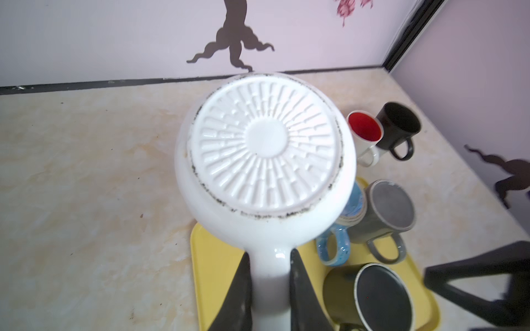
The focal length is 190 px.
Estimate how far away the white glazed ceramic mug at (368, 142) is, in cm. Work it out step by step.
Actual size ≈ 12.0 cm
Edges: (361, 110), (374, 164)
Size in the image = √((374 - 361)² + (164 - 110)²) = 56 px
Distance from the camera = focal length · actual size / size in the image = 190 · 12.0 / 56 = 40.7 cm
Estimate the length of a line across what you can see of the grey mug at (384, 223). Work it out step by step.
Actual size ≈ 12.9 cm
Edges: (371, 253), (401, 187)
Size in the image = √((401 - 371)² + (253 - 187)²) = 72 px
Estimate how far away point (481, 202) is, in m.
0.458
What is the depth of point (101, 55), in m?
0.430
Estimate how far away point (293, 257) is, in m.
0.085
